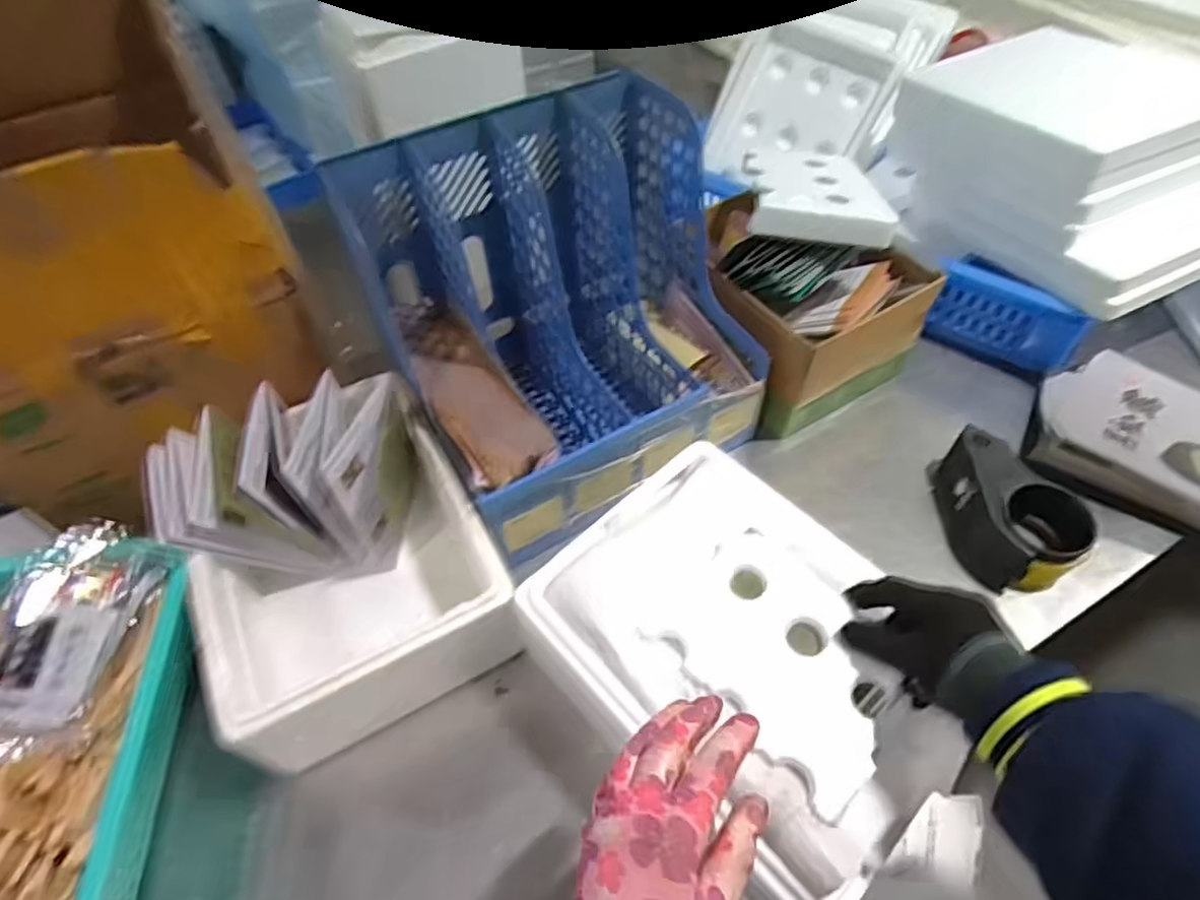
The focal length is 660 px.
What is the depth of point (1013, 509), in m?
0.612
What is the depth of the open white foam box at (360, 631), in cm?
59.1
